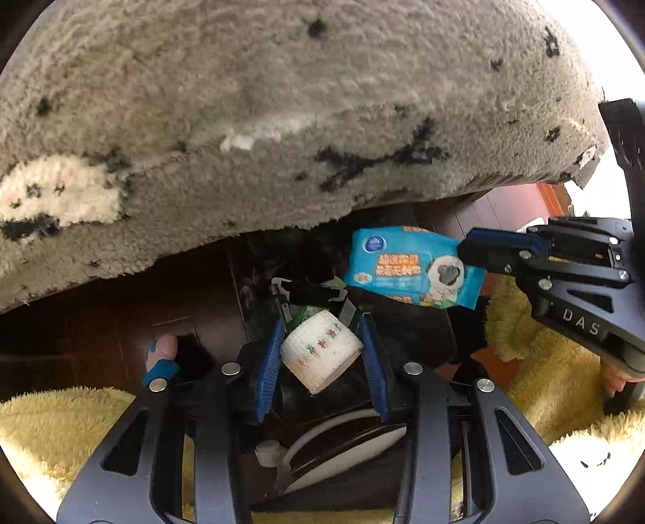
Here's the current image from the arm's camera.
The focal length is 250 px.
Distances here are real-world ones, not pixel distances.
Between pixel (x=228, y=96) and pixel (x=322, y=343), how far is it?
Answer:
approximately 10.3 centimeters
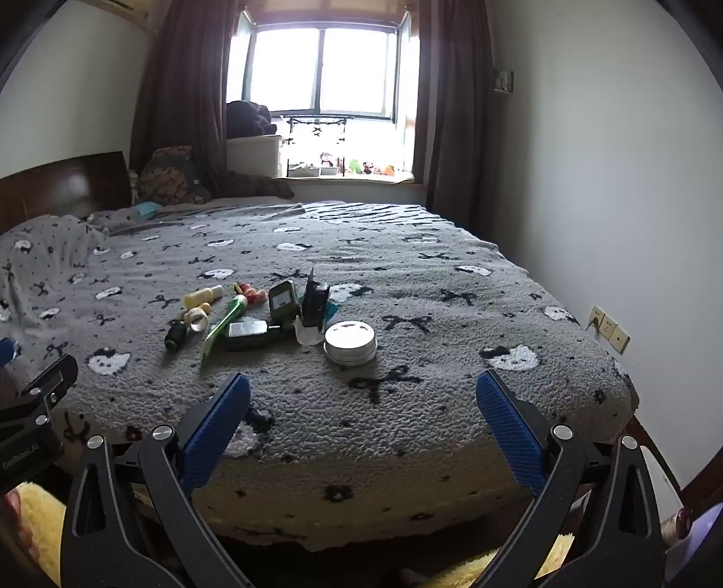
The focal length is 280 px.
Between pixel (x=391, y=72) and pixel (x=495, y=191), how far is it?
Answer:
approximately 154.1 centimeters
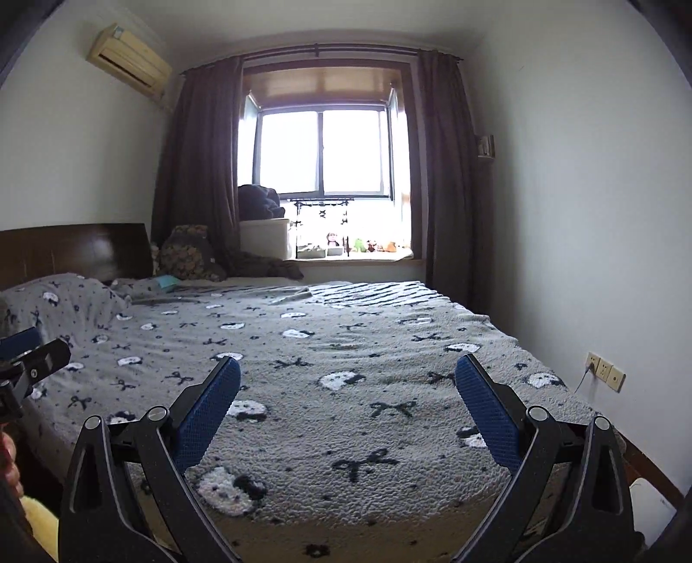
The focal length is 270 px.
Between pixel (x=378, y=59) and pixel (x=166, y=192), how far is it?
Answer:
approximately 212.5 centimeters
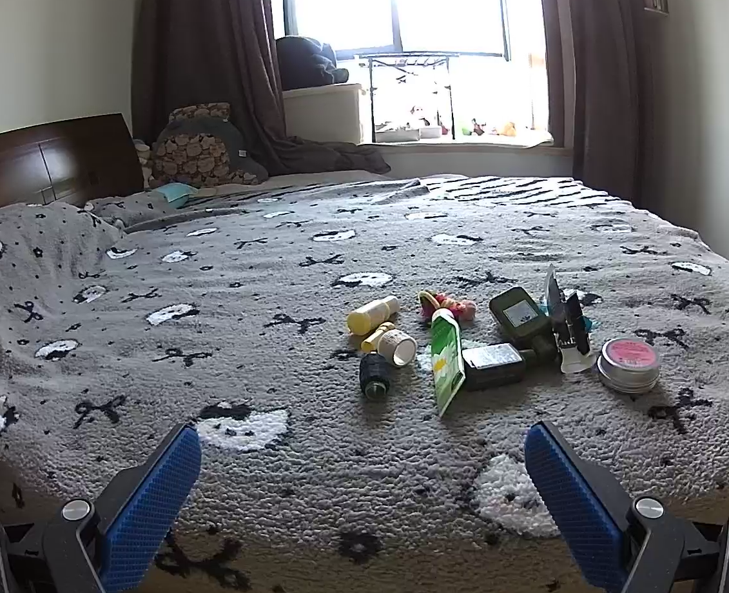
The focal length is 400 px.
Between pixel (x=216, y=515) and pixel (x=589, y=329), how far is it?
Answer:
approximately 41.8 centimeters
